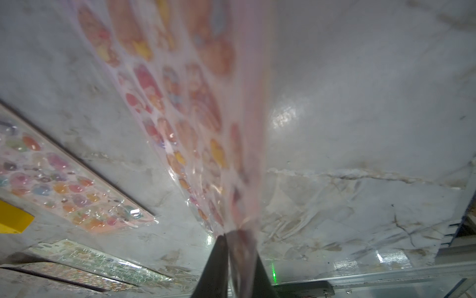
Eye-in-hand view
Give the lateral move that would center the gripper on the sticker sheet at (42, 175). Left 0.149 meters
Find the distance between the sticker sheet at (42, 175) and the camera. 0.128 meters
